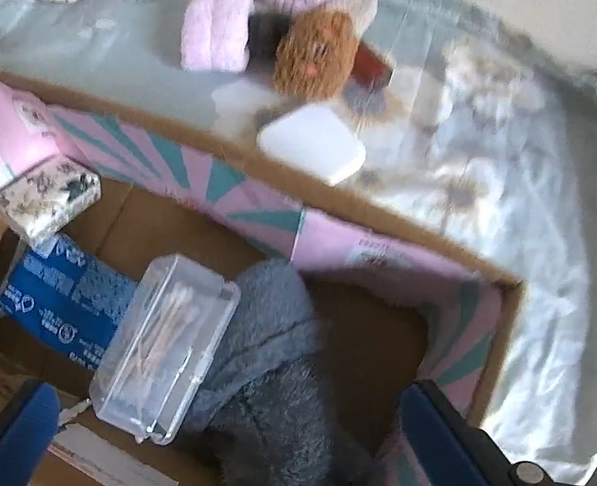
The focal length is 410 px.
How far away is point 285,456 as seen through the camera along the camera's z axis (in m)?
0.17

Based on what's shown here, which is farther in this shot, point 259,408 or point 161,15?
point 161,15

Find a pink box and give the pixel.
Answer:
[5,133]

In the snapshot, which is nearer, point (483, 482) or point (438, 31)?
point (483, 482)

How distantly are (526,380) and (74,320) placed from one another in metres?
0.31

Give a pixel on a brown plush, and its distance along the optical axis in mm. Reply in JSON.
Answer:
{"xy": [315, 46], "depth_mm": 252}

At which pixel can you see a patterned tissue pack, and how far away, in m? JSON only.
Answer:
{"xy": [48, 196], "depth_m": 0.231}

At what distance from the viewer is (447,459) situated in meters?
0.08

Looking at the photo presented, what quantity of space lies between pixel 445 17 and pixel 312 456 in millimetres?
353

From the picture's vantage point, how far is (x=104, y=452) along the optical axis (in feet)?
0.56

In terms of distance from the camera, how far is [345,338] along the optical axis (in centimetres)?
24.3

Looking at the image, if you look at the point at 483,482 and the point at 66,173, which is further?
the point at 66,173

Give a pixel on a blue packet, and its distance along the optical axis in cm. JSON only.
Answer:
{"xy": [66, 299], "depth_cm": 23.4}

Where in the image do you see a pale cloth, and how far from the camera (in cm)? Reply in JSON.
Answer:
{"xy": [552, 239], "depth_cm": 26.6}

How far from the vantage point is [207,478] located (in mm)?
191

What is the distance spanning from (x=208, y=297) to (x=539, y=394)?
23.3cm

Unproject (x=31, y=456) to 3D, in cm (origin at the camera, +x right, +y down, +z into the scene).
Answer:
(-6.2, 5.2, 7.3)

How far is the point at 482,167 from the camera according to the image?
0.28 m

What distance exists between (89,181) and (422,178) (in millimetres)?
229

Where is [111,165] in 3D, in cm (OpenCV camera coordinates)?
(-12.0, -5.1, 24.4)

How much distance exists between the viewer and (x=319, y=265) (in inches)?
8.56

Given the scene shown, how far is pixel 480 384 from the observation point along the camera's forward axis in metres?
0.14

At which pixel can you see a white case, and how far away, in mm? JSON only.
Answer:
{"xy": [311, 142], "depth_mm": 273}
